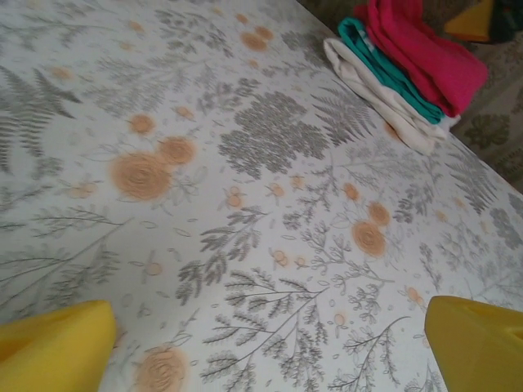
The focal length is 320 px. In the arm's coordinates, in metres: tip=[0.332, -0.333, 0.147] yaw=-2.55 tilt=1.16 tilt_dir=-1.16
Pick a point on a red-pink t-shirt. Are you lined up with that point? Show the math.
Red-pink t-shirt: pixel (425, 57)
Going straight down, the gripper lands at: (183, 379)
Error right in the image ≈ 0.232 m
Error up in the image ≈ 0.360 m
Image right, in the arm's axes = (cos(yaw), sin(yaw)) = (cos(-2.55), sin(-2.55)) = (-0.830, -0.558)
Image up, in the arm's axes = (-sin(yaw), cos(yaw)) = (0.558, -0.830)
Move = error right · image right + error up · image up = 0.232 · (-0.830, -0.558) + 0.360 · (0.558, -0.830) = (0.008, -0.428) m
New position = tip + move = (0.332, -0.333) + (0.008, -0.428) = (0.340, -0.761) m
Length of the move = √(0.008² + (-0.428)²) = 0.428 m
Lined up (within 0.02 m)? 0.428 ≥ 0.02, so no
